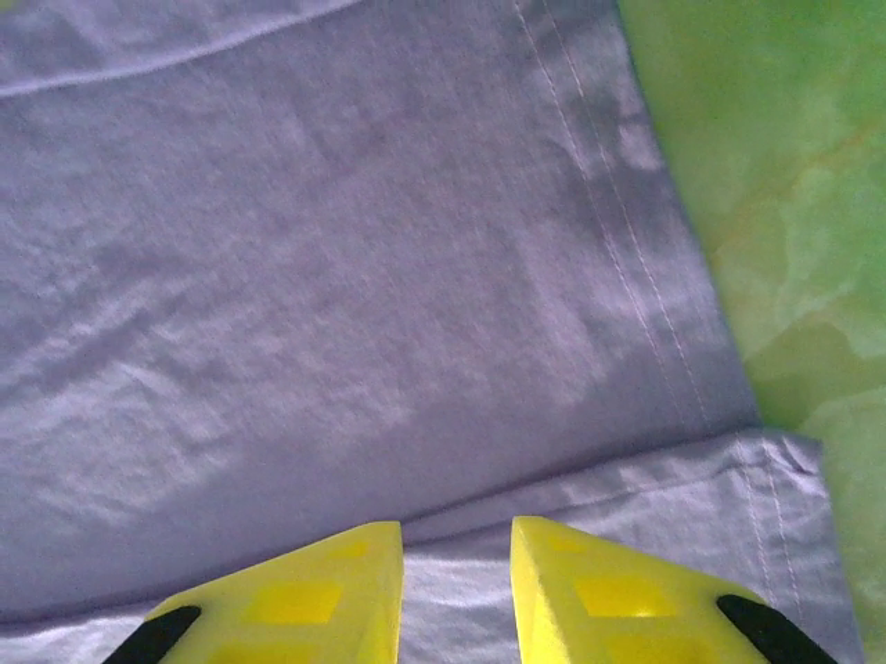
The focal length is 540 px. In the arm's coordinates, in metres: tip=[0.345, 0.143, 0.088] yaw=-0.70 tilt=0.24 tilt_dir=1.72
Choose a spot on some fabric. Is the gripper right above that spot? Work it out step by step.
Fabric: pixel (355, 263)
Spot straight below the gripper: (499, 385)
Gap right in the image ≈ -0.043 m
Gap up in the image ≈ 0.037 m
Image right, in the arm's axes = (cos(yaw), sin(yaw)) = (cos(-0.70), sin(-0.70)) = (0.765, -0.644)
Image up, in the arm's axes = (-sin(yaw), cos(yaw)) = (0.644, 0.765)
Move = gap right × image right + gap up × image up = -0.043 × (0.765, -0.644) + 0.037 × (0.644, 0.765) = (-0.009, 0.056) m
Goal = tip + move = (0.345, 0.143) + (-0.009, 0.056) = (0.336, 0.199) m
Length of the move = √((-0.009)² + 0.056²) = 0.057 m
Lined up (within 0.02 m)? 0.057 ≥ 0.02, so no
